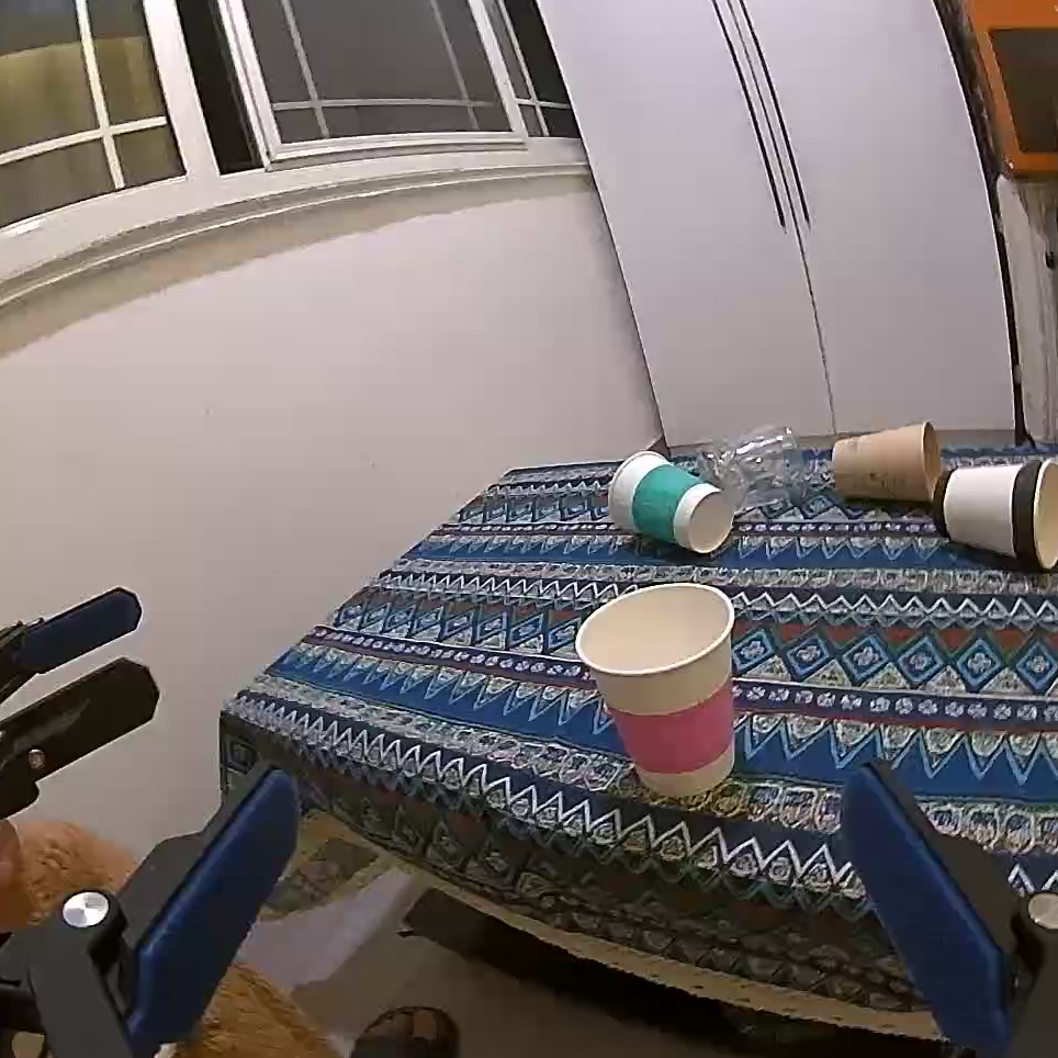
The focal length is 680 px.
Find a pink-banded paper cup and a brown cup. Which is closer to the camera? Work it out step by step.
Pink-banded paper cup: pixel (690, 740), depth ≈ 31.1 cm
Brown cup: pixel (898, 462), depth ≈ 49.4 cm
Depths: 31.1 < 49.4
Answer: pink-banded paper cup
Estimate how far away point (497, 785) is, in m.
0.374
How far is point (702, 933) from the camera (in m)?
0.316
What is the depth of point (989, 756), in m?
0.283
